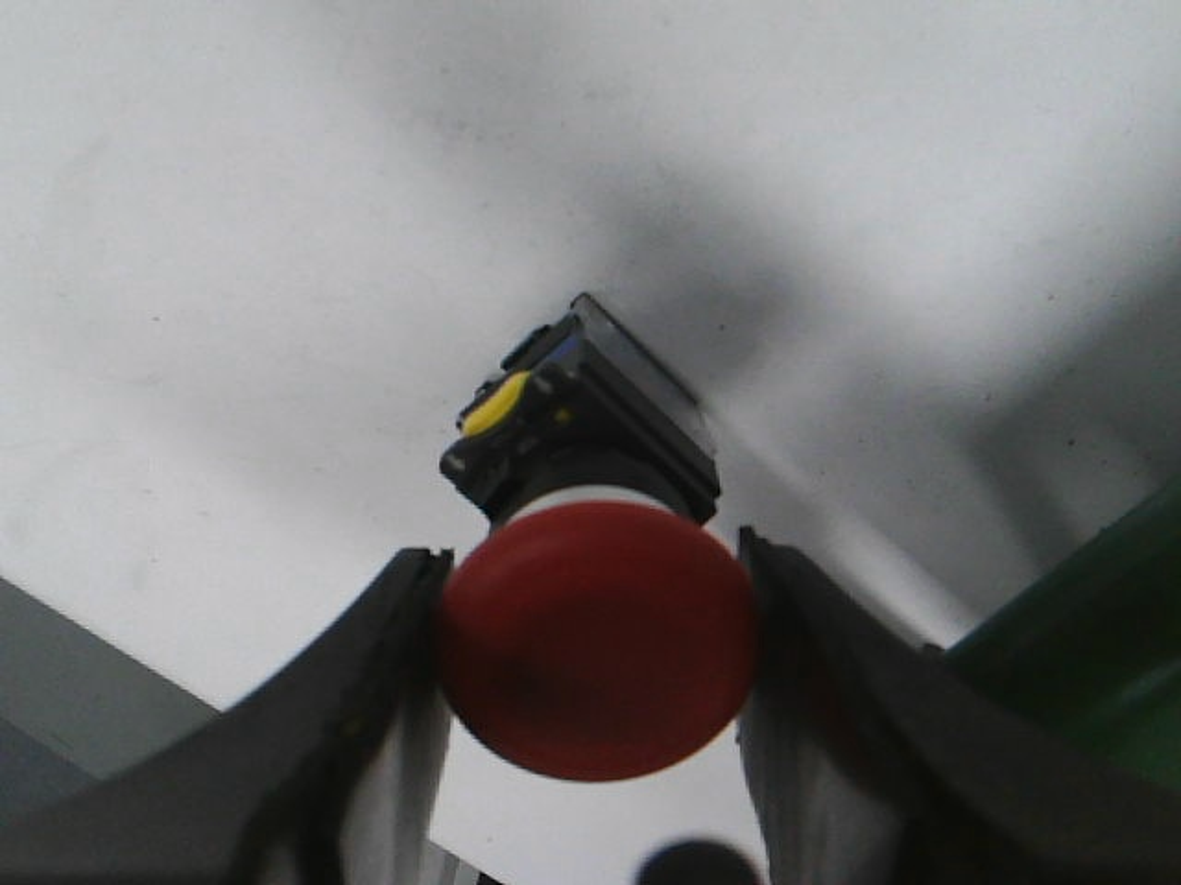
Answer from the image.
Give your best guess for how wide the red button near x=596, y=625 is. Maybe 38 millimetres.
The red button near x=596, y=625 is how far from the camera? Looks like 104 millimetres.
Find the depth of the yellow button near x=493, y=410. 137 millimetres.
